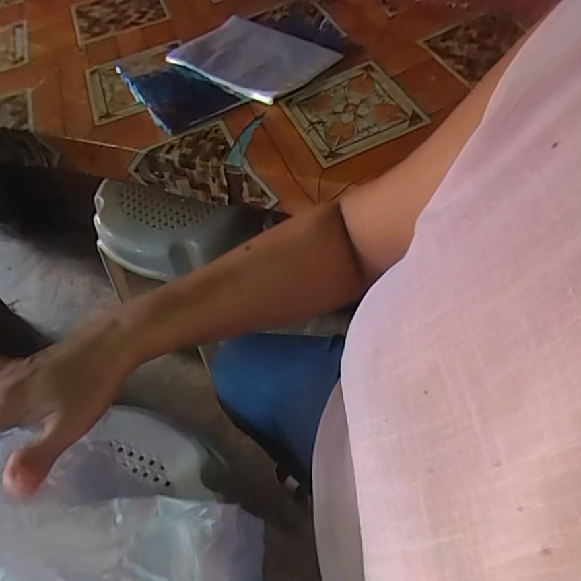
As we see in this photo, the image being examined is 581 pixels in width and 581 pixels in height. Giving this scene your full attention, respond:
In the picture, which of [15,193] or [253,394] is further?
[15,193]

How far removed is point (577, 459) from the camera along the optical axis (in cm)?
14.7

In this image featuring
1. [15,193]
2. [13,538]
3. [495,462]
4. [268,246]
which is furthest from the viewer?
[15,193]

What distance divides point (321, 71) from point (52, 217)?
1.149 m

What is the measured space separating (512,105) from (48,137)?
538 millimetres

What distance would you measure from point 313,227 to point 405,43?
435 millimetres

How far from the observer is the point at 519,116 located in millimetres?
211

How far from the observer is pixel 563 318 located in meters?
0.166

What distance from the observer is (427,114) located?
552mm

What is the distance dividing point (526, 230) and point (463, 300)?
0.126ft

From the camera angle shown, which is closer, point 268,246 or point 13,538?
point 13,538

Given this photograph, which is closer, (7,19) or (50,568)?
(50,568)

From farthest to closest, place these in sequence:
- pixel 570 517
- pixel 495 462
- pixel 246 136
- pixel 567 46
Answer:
pixel 246 136 > pixel 567 46 > pixel 495 462 > pixel 570 517

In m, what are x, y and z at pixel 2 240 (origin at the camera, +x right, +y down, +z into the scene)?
(-0.896, -0.156, 1.432)

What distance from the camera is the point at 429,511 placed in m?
0.192

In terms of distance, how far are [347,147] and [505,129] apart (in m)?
0.313

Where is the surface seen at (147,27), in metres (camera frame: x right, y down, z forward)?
(-0.221, -0.403, 0.723)

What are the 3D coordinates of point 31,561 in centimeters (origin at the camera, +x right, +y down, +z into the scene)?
(-12.8, 13.5, 22.4)

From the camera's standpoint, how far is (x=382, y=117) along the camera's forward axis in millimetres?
551

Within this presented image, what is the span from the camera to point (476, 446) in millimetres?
188

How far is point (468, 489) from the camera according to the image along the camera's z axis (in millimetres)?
184

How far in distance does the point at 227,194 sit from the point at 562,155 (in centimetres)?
39.8

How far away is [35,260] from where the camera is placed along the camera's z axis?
1393 mm
